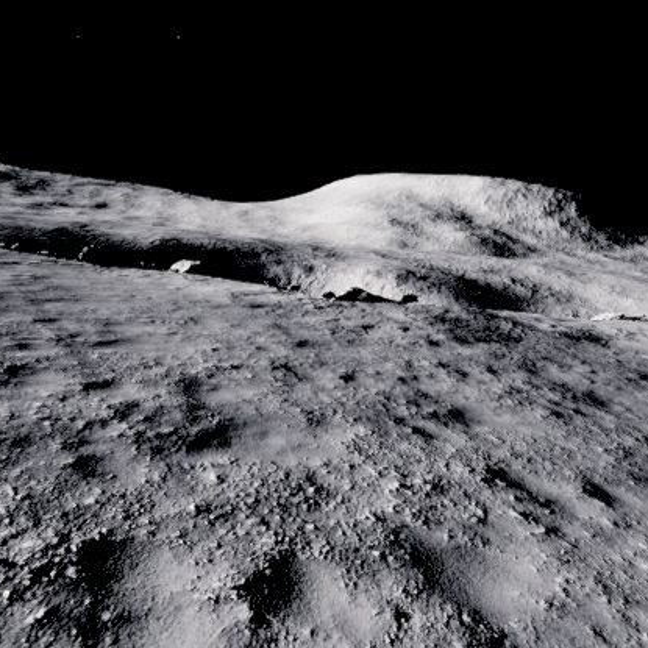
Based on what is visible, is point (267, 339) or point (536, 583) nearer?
point (536, 583)

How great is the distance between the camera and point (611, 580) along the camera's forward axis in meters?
3.65

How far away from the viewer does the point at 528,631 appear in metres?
2.85

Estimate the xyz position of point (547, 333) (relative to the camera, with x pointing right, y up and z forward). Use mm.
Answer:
(7753, -451, 18298)

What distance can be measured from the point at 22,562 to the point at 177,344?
21.2ft

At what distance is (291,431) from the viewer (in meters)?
5.61

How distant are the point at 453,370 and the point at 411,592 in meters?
8.02

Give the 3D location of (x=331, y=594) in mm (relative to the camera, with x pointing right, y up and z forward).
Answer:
(46, -1623, 2847)

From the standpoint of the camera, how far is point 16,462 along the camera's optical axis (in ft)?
11.9

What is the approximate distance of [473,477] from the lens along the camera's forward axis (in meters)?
5.17

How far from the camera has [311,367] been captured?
880cm

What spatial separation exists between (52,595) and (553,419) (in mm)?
7929

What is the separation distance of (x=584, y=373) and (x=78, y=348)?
11.1 metres

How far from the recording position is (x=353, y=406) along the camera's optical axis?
7018 millimetres

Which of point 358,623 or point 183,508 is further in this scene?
point 183,508

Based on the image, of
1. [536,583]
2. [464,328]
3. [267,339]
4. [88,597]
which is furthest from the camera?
[464,328]

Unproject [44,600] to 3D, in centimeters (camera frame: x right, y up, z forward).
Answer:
(-143, -142, 232)

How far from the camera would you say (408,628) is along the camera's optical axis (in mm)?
2674

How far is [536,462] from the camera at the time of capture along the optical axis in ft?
19.7

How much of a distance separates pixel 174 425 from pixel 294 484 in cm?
165

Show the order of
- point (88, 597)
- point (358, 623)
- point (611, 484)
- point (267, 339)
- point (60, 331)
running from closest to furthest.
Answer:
point (88, 597) < point (358, 623) < point (611, 484) < point (60, 331) < point (267, 339)

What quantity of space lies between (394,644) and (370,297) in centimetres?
2308

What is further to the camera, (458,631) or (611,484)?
(611,484)
